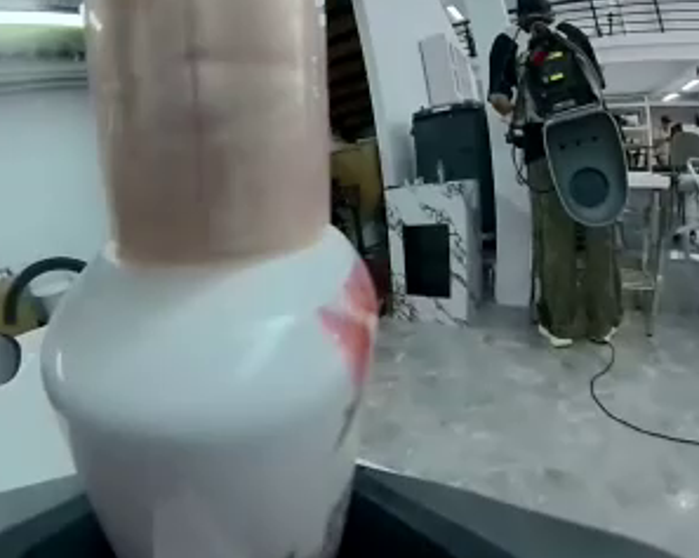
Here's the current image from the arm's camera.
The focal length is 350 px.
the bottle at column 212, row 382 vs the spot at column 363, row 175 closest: The bottle at column 212, row 382
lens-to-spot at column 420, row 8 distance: 3.3 metres
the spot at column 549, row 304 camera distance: 1.8 metres
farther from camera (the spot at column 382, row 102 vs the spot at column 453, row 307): The spot at column 382, row 102
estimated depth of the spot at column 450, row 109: 2.4 metres
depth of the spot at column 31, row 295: 2.1 metres
